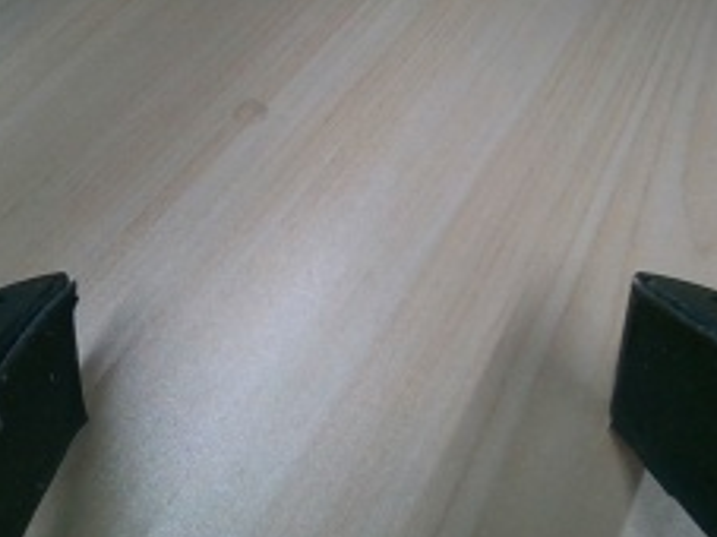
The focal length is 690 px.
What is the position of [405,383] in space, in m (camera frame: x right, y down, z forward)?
(0.007, 0.017, 0.104)

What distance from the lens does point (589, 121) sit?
5.27 inches

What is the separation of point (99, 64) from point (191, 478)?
83mm

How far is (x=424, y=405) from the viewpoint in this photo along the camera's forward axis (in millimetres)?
103

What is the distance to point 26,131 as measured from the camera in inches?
4.73

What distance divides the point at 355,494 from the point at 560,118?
80 mm

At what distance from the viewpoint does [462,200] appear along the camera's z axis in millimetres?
122

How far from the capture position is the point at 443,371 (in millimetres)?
106

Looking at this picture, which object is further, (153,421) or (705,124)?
(705,124)

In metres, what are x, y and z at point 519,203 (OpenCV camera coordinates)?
(0.028, -0.011, 0.123)

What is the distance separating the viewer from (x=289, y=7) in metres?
0.142

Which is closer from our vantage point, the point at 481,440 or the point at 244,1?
the point at 481,440

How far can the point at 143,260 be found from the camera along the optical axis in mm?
110

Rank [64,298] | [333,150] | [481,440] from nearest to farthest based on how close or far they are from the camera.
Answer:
[64,298]
[481,440]
[333,150]

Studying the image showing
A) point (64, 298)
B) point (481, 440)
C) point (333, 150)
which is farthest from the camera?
point (333, 150)

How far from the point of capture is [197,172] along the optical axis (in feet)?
0.392

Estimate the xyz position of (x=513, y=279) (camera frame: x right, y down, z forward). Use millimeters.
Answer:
(25, 2, 115)

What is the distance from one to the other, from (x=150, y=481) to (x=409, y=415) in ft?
0.126

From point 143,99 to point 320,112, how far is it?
0.034 metres

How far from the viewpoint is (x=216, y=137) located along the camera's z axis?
0.405 ft

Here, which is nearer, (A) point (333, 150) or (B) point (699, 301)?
(B) point (699, 301)

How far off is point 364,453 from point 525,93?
7.7 centimetres

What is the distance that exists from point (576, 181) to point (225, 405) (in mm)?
73
